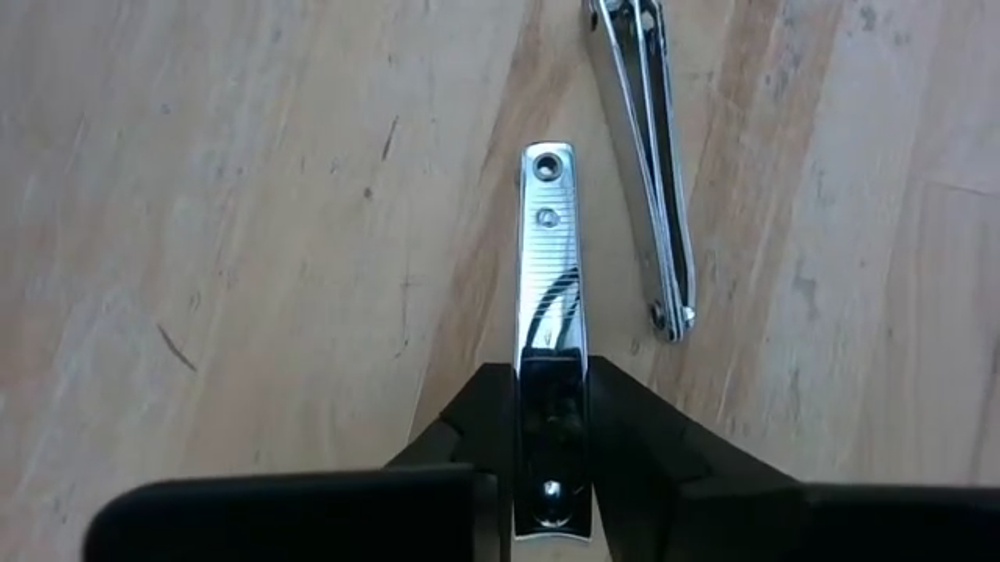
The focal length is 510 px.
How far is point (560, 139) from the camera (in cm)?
10.5
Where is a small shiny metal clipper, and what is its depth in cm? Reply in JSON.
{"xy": [622, 22], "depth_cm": 10.3}
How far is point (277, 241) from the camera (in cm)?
10.4
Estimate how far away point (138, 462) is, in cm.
10.3
